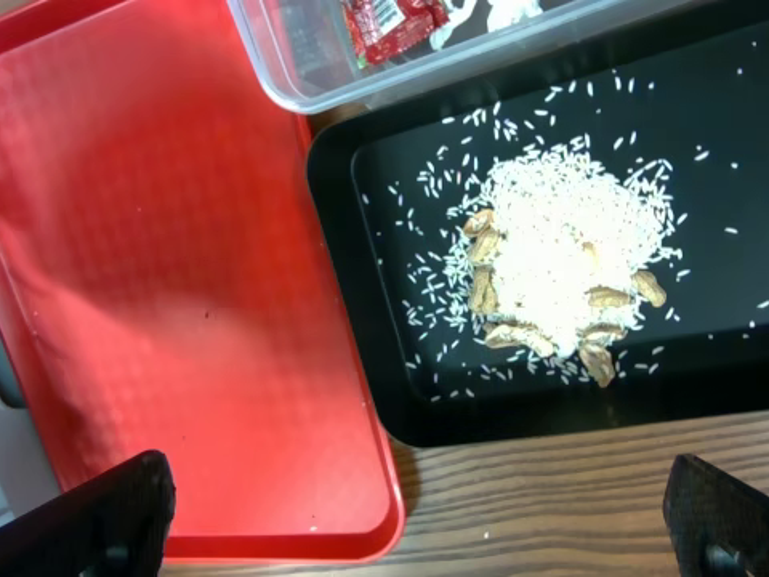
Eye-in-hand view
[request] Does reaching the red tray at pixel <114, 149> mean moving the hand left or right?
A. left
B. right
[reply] A
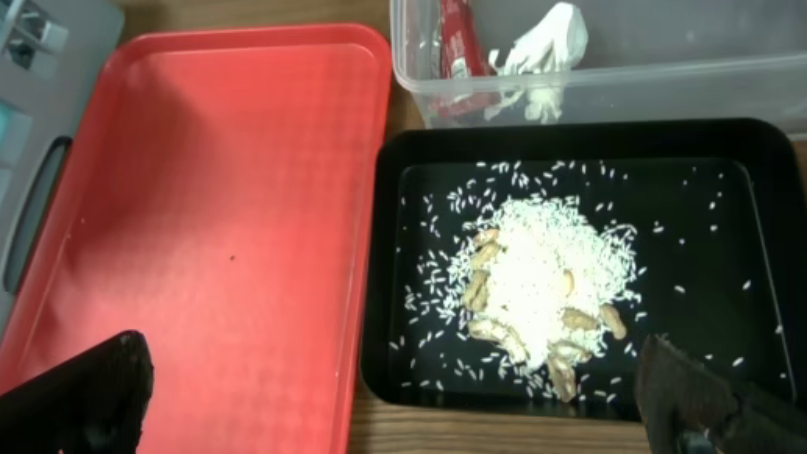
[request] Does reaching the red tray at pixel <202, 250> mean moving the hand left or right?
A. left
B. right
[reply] A
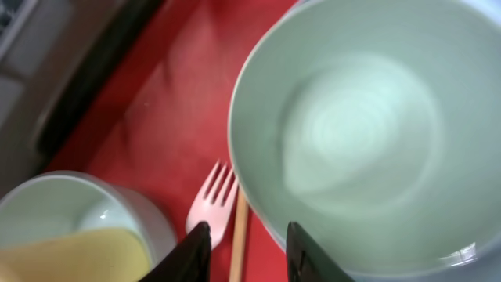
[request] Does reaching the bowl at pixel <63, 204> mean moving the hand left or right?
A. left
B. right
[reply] A
